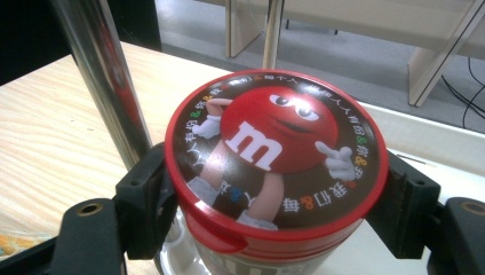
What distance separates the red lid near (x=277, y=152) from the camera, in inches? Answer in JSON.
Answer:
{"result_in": 2.8}
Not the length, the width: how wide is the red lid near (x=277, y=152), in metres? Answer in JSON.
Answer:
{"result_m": 0.064}
